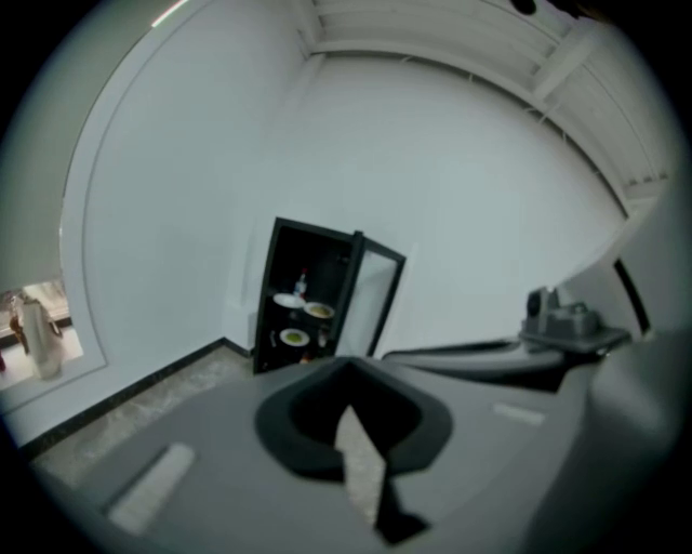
Input: Checking: how far is the fridge at [314, 308] from my camera right now? Measure in mm.
Output: 759 millimeters.
Input: depth check: the surface at [475, 157] vs the surface at [393, 371], which is farther
Output: The surface at [475, 157].
Input: Camera distance of the surface at [298, 330]? Measure in mm.
Output: 915 millimeters.
Input: What's the 3D distance the surface at [386, 222] to the fridge at [314, 308]? Measure in mm.
Output: 623 millimeters.
Input: From the camera, how far is the surface at [439, 311]? Measure in mm.
Output: 899 millimeters.
